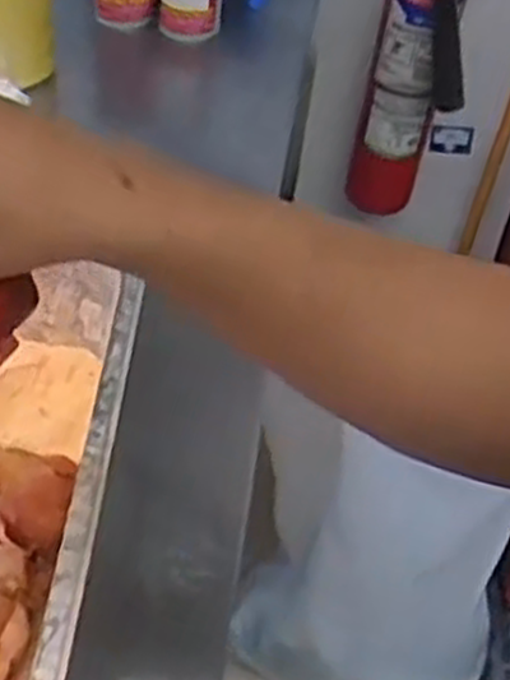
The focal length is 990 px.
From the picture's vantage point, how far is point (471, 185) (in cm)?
188.5

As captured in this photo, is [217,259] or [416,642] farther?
[416,642]

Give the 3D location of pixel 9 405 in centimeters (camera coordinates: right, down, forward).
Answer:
(-18.5, 4.9, 74.3)

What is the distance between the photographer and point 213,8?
111.6cm

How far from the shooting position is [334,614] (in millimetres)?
1408

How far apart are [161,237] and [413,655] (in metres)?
1.245

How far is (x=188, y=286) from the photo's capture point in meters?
0.352

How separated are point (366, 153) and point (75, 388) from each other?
41.69 inches

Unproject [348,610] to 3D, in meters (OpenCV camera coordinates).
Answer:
(0.122, 0.361, 1.404)

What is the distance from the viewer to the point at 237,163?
1347 millimetres

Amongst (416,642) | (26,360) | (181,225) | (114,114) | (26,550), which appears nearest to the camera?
(181,225)

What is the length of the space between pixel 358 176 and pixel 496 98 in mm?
262

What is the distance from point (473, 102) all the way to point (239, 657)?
3.180 feet

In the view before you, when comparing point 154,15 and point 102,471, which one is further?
point 154,15

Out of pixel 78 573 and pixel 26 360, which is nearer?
pixel 78 573

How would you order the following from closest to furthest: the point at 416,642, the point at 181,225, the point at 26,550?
the point at 181,225 < the point at 26,550 < the point at 416,642

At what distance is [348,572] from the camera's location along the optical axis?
4.478ft

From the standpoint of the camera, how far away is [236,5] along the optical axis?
1.163 m

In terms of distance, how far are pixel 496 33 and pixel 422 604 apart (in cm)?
87.1

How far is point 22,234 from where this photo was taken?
319mm

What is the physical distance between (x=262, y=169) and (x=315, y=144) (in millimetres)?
581

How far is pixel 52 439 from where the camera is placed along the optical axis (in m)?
0.720

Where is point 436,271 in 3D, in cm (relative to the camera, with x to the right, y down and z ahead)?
(6.7, -2.7, 38.3)
